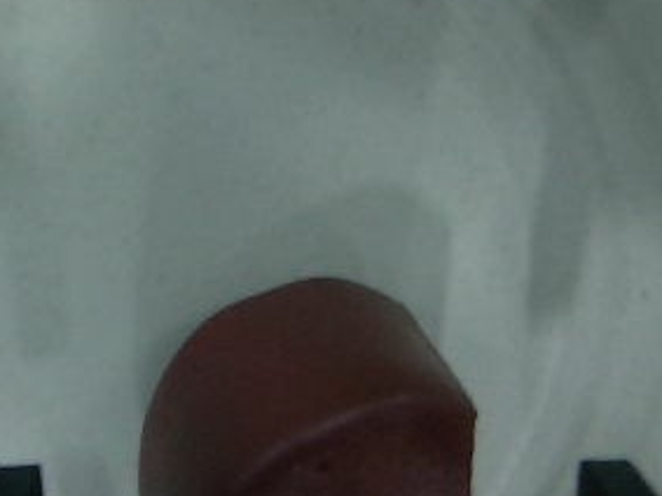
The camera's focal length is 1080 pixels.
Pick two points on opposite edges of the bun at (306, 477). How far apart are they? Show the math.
True size ≈ 4.8 cm
Edge pixels: (141, 477), (471, 477)
Size in the image = 471 − 141 = 330 px
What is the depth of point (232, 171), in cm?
16.0
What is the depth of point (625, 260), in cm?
17.0
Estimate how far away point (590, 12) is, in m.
0.147
